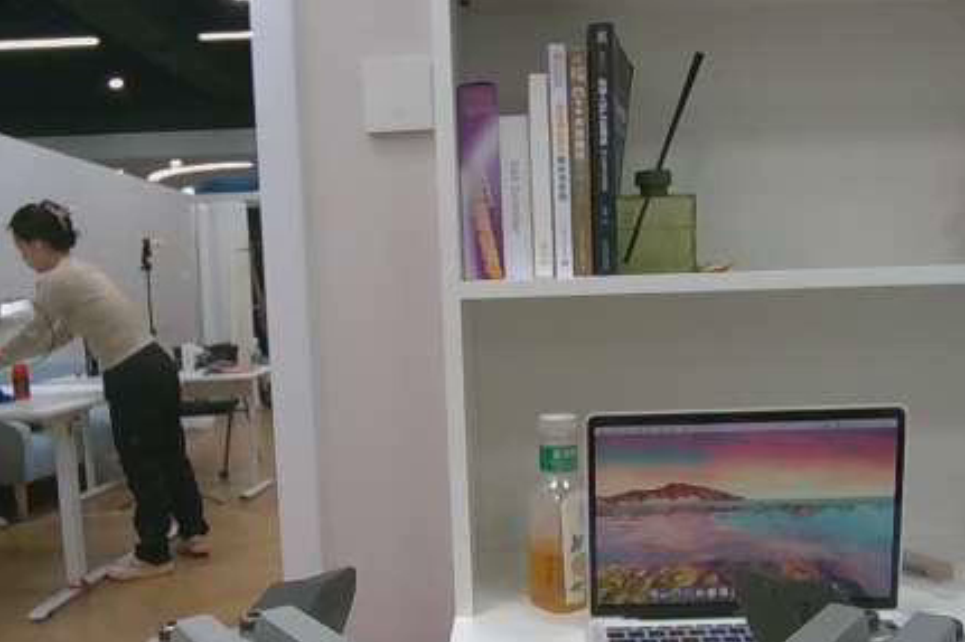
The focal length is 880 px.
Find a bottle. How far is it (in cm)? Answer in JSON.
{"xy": [556, 508], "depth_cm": 89.5}
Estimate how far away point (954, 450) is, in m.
1.117
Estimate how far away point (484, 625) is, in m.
0.886
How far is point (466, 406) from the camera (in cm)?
93.4
